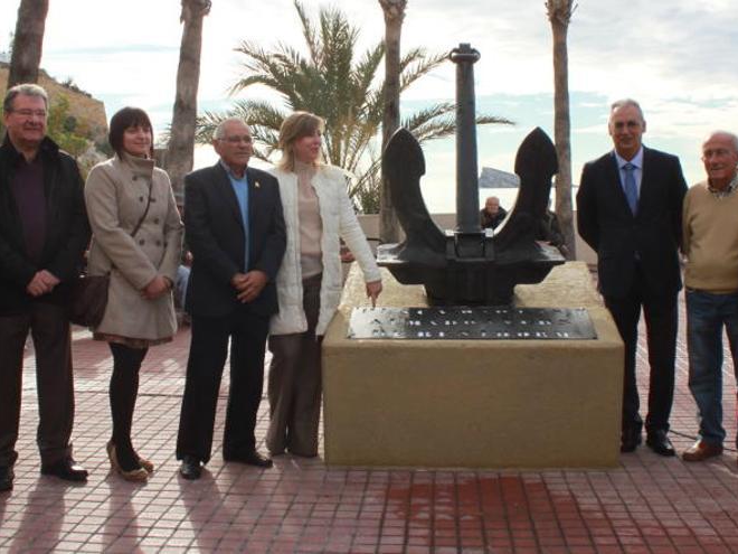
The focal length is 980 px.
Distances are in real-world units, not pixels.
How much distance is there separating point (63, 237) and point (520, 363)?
2.10 metres

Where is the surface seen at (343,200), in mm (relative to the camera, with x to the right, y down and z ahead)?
(-124, -375, 4858)

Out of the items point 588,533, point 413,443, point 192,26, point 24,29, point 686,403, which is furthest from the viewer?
point 192,26

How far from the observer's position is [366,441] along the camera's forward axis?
4.52 meters

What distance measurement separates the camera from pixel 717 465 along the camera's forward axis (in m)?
4.57

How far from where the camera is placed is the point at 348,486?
4.29m

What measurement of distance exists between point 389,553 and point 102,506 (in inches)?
51.1

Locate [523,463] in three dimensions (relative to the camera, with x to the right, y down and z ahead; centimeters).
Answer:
(71, 85, 448)

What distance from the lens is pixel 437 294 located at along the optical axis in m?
5.13

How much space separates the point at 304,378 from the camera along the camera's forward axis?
16.1 ft

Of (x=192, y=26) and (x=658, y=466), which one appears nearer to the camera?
(x=658, y=466)

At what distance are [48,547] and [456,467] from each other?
1.82 meters

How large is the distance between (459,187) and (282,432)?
158cm

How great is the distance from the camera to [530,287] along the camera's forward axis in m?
5.44

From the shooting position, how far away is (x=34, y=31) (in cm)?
875

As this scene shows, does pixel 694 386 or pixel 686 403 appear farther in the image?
pixel 686 403

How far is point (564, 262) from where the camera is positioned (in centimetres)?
516

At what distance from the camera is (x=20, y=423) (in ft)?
18.4

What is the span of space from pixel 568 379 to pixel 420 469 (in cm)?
79

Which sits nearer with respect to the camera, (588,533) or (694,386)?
(588,533)

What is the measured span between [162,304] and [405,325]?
113 centimetres

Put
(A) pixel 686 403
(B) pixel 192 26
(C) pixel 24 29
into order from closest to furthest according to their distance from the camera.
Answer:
(A) pixel 686 403 < (C) pixel 24 29 < (B) pixel 192 26

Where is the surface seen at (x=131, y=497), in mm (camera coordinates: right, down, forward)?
(-1004, 931, 4174)
